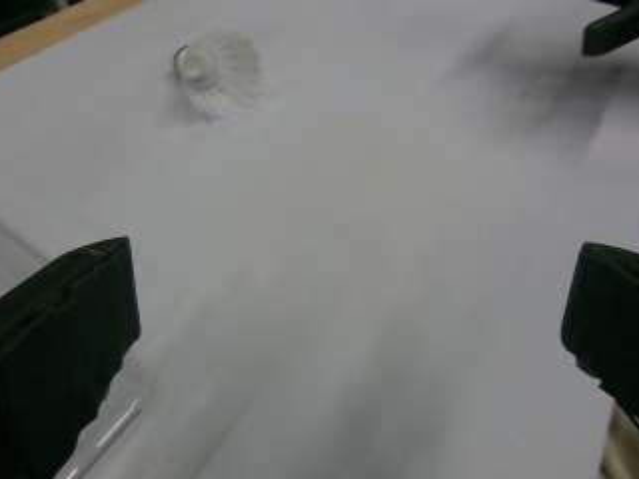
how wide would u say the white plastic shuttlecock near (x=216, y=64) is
Approx. 0.065 m
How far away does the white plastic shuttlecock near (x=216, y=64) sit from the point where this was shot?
Approx. 0.352 m
